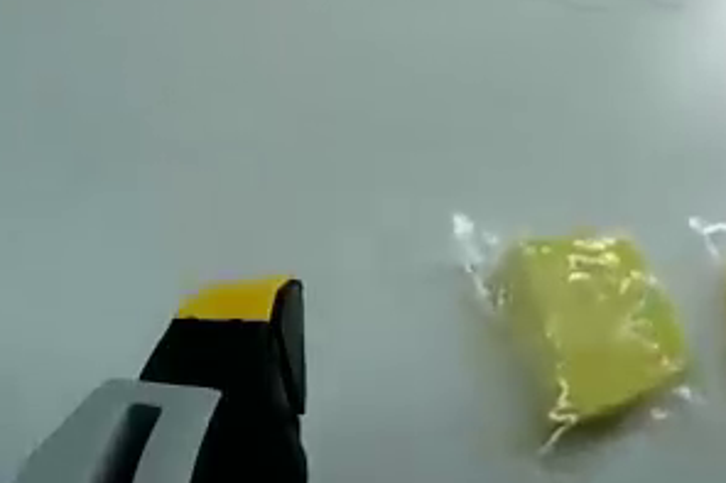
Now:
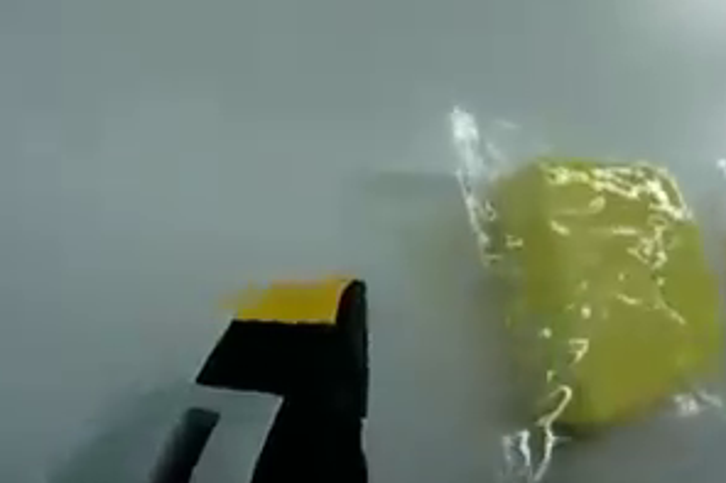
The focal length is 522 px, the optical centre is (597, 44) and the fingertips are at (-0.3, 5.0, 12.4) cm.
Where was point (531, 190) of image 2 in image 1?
[517, 265]
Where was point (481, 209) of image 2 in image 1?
[486, 288]
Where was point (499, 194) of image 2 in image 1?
[496, 274]
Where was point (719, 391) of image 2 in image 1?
[714, 406]
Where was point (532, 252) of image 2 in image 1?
[522, 306]
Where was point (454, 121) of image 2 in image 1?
[455, 223]
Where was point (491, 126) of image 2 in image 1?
[483, 221]
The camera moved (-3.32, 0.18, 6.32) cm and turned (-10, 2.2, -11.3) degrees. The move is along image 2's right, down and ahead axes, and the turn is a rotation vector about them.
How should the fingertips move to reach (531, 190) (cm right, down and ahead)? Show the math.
Same point in image 1: (517, 265)
Lens distortion: too large to triangulate
Depth by eye ≈ 15.8 cm
Right of the camera ≈ -2.1 cm
Down from the camera ≈ 4.6 cm
Offset = (right, down, depth) - fingertips = (-2.1, 4.6, 15.8) - (-0.3, 5.0, 12.4) = (-1.8, -0.4, 3.4) cm
Between the fingers? no
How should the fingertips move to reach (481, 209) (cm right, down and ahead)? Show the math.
Same point in image 1: (486, 288)
Lens distortion: too large to triangulate
Depth by eye ≈ 15.9 cm
Right of the camera ≈ -3.7 cm
Down from the camera ≈ 5.3 cm
Offset = (right, down, depth) - fingertips = (-3.7, 5.3, 15.9) - (-0.3, 5.0, 12.4) = (-3.4, 0.3, 3.5) cm
Between the fingers? no
